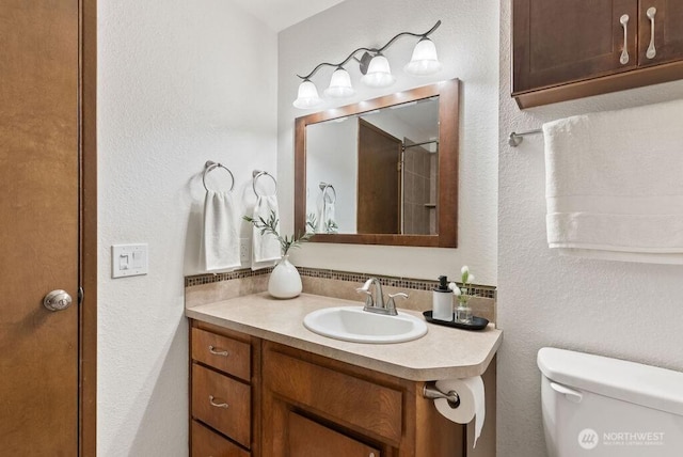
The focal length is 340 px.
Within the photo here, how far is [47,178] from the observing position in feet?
3.59

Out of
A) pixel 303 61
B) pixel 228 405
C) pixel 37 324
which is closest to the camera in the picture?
pixel 37 324

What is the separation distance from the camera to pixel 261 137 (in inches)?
74.3

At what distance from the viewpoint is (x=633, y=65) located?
84 cm

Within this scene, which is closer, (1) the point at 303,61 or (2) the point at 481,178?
(2) the point at 481,178

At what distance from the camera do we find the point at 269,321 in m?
1.31

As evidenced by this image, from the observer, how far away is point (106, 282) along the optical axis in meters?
1.25

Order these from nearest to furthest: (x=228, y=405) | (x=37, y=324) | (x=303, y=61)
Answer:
(x=37, y=324)
(x=228, y=405)
(x=303, y=61)

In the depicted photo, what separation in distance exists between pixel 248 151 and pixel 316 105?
438 mm

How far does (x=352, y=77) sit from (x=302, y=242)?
2.98 feet

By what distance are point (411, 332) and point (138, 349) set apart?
109cm

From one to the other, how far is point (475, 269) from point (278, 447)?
100cm

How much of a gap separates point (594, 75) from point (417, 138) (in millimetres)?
692

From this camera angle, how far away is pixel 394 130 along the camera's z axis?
157 centimetres

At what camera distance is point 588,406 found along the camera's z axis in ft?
2.94

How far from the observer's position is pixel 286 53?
1.94 m

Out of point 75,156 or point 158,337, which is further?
point 158,337

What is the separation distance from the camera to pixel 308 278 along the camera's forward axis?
1.87 m

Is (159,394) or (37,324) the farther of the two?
(159,394)

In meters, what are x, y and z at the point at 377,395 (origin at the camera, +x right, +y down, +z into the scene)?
(0.10, 0.48, 0.97)

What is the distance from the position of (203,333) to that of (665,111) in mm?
1739

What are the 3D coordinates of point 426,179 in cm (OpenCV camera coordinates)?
(37, -21, 148)

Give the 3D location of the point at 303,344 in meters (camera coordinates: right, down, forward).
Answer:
(-0.12, 0.38, 1.11)
